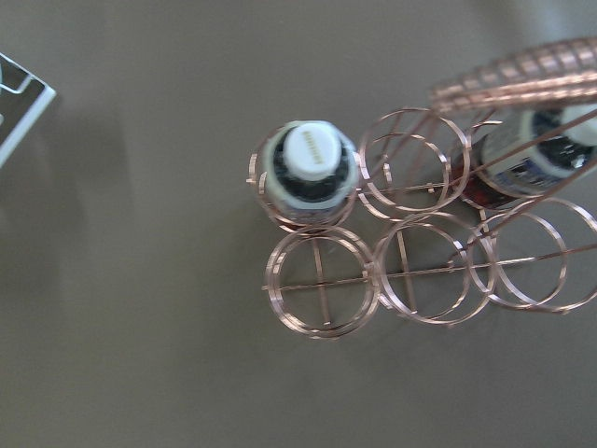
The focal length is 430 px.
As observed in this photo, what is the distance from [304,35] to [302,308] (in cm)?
28.8

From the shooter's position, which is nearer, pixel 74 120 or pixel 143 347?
pixel 143 347

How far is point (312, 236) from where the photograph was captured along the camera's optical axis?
423mm

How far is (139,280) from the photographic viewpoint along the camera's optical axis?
1.392ft

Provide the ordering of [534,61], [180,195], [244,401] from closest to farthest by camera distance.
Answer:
[534,61], [244,401], [180,195]

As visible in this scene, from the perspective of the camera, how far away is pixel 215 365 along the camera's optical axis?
1.357 feet

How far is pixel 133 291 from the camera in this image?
423mm

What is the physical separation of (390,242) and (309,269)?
0.086 metres

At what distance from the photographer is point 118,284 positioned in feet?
1.387

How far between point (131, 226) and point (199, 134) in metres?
0.114

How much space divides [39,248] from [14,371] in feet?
0.385

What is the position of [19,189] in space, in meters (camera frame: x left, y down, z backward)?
(0.279, -0.037, -0.431)

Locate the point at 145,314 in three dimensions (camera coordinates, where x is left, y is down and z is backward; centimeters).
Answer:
(14.9, 8.5, -41.9)

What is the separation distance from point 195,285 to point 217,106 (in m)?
0.184

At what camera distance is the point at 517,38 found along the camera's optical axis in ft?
1.553

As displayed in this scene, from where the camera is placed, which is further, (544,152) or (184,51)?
(184,51)

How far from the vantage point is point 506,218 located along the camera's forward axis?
1.442 ft

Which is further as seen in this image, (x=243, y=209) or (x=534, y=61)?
(x=243, y=209)

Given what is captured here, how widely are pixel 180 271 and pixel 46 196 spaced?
0.154 metres

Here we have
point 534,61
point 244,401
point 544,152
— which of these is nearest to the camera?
point 534,61

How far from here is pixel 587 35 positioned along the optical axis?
478mm

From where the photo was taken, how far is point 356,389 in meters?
0.416

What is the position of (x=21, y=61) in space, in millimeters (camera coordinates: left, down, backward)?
(288, -172, -449)
